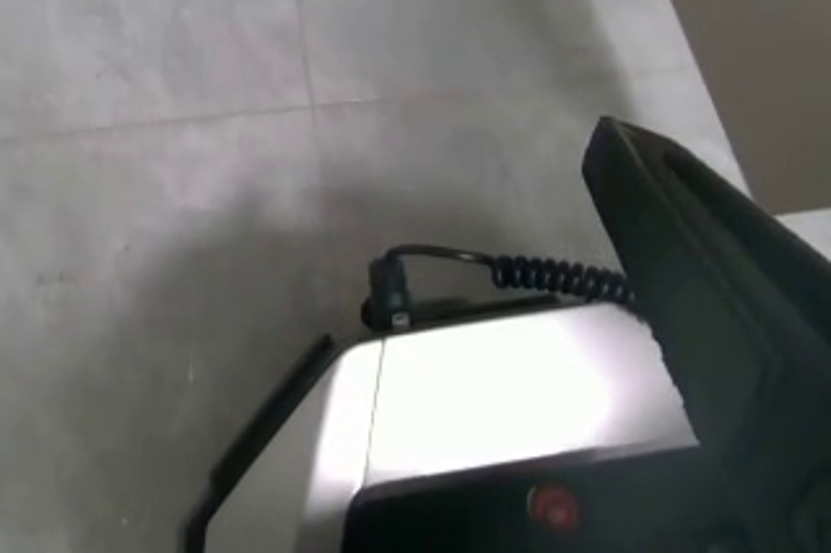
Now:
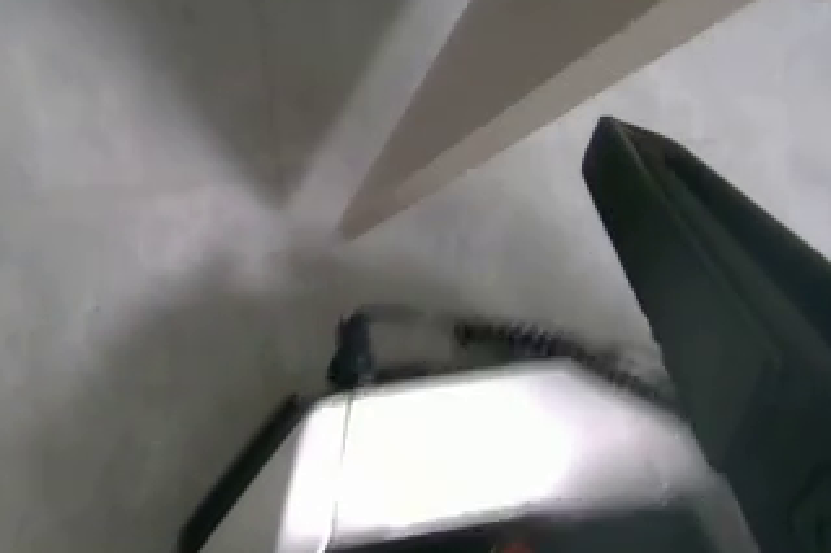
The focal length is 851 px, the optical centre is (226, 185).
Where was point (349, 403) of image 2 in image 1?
[382, 349]
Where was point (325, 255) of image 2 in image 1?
[360, 186]
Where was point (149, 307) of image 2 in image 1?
[179, 243]
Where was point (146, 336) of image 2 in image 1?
[177, 272]
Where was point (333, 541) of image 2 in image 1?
[367, 483]
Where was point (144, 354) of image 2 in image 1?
[175, 291]
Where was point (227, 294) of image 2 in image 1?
[258, 229]
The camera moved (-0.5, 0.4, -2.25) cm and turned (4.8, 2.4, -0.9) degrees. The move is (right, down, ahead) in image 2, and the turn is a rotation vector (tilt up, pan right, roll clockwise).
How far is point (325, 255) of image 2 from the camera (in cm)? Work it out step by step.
Match in image 1: (360, 186)
Lens distortion: small
Without the rotation = (360, 186) rotated by (-4.8, -2.4, 0.9) degrees = (324, 259)
Shift in y = 259 − 255 = 4 px, too small to triangulate
Depth ≈ 82.5 cm
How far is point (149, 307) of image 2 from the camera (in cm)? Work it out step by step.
Match in image 1: (179, 243)
Lens distortion: small
Without the rotation = (179, 243) rotated by (-4.8, -2.4, 0.9) degrees = (141, 314)
Shift in x = 141 − 149 = -8 px, too small to triangulate
Depth ≈ 79.8 cm
